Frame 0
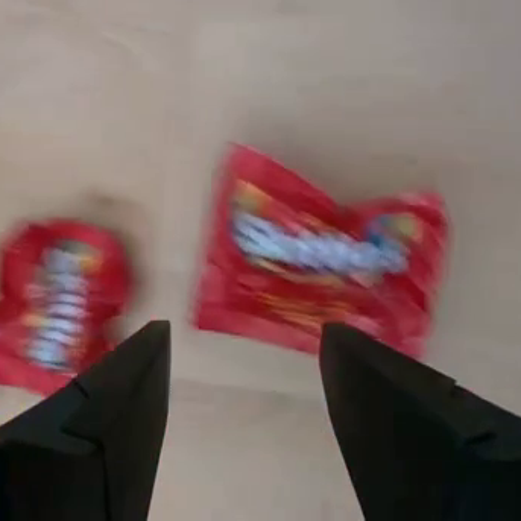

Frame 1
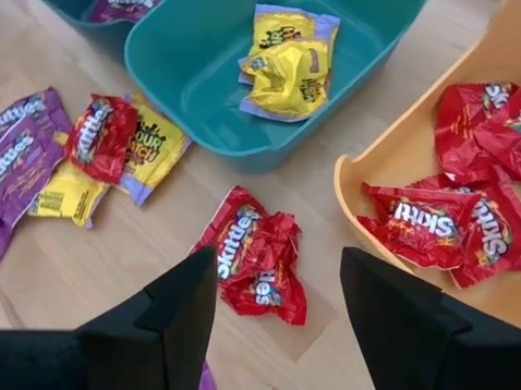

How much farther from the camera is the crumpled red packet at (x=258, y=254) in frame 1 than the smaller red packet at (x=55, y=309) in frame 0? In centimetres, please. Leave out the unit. 5.8
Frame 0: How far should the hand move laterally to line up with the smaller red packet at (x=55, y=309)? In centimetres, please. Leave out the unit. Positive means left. 6.7
